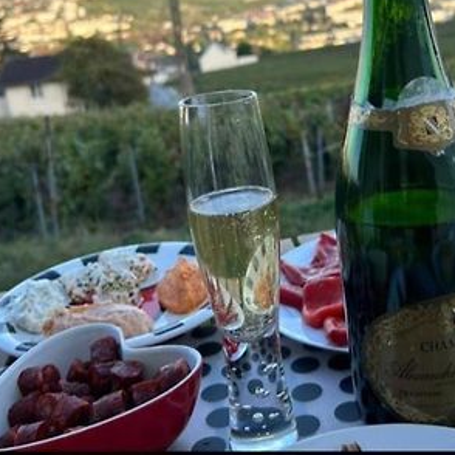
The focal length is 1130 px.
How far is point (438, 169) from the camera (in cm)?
69.1
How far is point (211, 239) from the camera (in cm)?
63.3
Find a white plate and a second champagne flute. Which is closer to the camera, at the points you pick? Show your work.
White plate: at (321, 339), depth ~ 73.2 cm
Second champagne flute: at (239, 257), depth ~ 63.3 cm
Compare the depths: 63.3 < 73.2
Answer: second champagne flute
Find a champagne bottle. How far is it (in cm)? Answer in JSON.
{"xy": [415, 200], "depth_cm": 69.0}
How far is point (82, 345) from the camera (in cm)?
69.2
